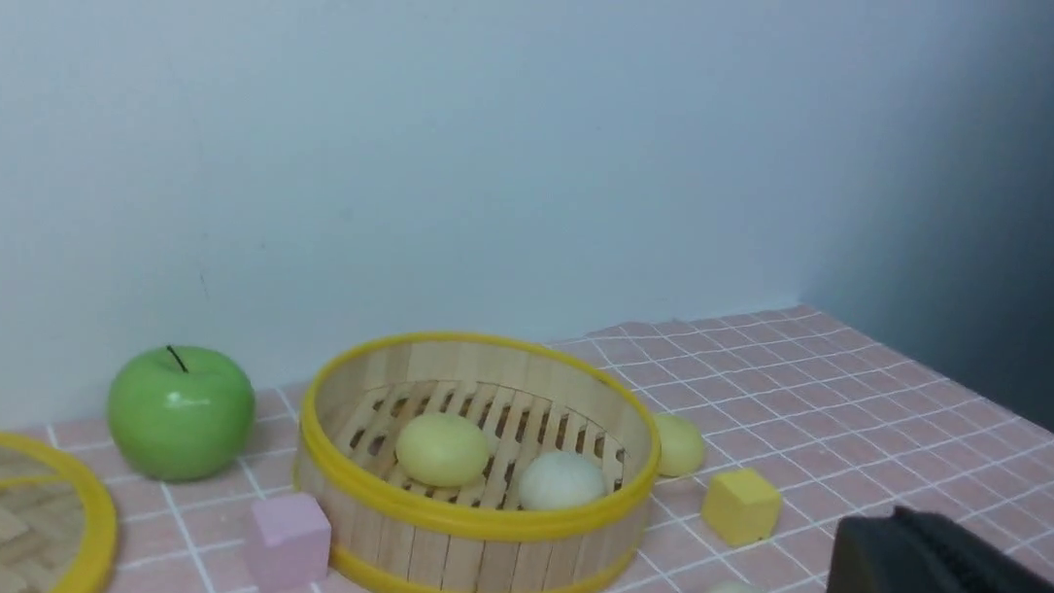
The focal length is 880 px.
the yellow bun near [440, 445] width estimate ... 5.5 centimetres
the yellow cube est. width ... 5.3 centimetres
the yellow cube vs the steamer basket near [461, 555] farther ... The yellow cube
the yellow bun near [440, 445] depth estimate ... 50.3 centimetres
